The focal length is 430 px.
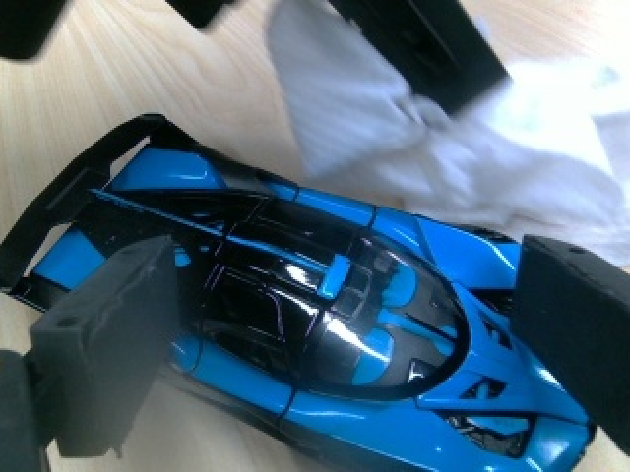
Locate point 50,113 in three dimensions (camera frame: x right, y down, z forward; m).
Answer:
(-0.126, -0.058, 0.200)

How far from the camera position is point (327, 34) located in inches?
4.46

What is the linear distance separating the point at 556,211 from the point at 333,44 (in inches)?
2.87

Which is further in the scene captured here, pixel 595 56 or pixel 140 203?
pixel 595 56

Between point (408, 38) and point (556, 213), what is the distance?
0.193 ft

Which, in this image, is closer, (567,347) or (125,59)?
(567,347)

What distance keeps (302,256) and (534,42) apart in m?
0.181

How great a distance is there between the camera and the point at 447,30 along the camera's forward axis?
0.342 feet

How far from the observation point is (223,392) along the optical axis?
95mm

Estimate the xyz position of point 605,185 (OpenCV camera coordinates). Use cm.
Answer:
(7.1, -1.2, 10.5)

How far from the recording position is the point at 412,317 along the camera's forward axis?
0.099 meters

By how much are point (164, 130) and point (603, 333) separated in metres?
0.124

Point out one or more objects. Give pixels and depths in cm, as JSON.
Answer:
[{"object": "wipe", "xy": [522, 168], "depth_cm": 11.5}]

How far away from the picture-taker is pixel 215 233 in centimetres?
10.6

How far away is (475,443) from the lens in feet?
0.282

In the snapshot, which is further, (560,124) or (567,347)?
(560,124)

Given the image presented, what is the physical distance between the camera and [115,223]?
117 mm

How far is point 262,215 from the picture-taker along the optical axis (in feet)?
0.357
